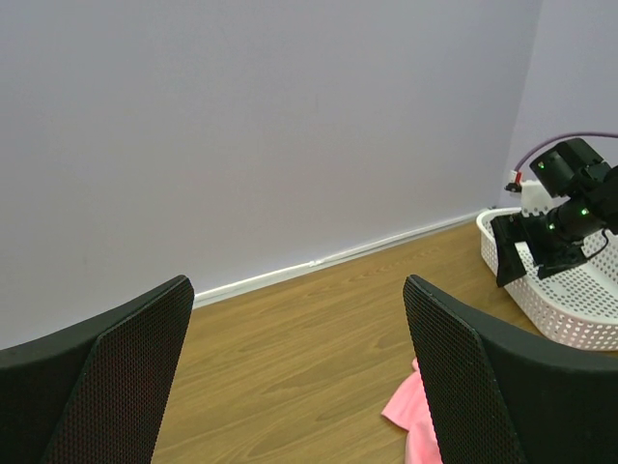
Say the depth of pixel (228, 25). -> about 549 millimetres
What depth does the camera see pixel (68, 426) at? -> about 75 millimetres
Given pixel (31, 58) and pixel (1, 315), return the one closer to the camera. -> pixel (31, 58)
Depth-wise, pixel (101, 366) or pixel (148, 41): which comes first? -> pixel (101, 366)
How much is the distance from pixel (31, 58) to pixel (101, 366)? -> about 550 millimetres
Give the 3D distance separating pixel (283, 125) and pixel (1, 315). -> about 551 millimetres
